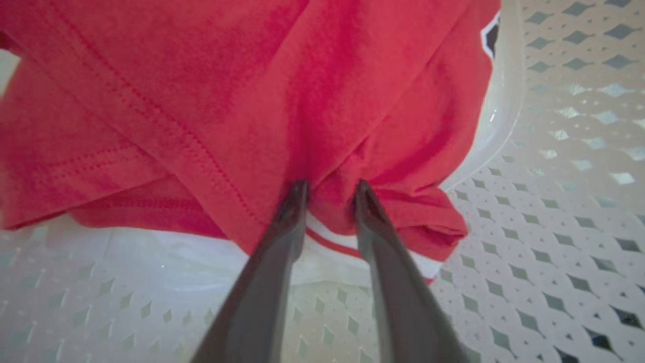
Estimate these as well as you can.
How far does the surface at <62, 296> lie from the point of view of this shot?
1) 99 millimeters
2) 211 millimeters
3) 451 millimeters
1) 99 millimeters
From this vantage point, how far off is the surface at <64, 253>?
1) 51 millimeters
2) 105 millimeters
2) 105 millimeters
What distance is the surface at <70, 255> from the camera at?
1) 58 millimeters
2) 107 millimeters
2) 107 millimeters
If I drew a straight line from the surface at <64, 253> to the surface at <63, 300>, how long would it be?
20 millimeters
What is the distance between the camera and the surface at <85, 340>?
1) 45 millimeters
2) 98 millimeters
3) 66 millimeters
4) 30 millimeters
2) 98 millimeters
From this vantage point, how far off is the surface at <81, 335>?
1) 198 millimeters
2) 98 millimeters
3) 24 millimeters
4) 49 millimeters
2) 98 millimeters
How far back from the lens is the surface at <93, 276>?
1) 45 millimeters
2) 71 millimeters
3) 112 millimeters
3) 112 millimeters
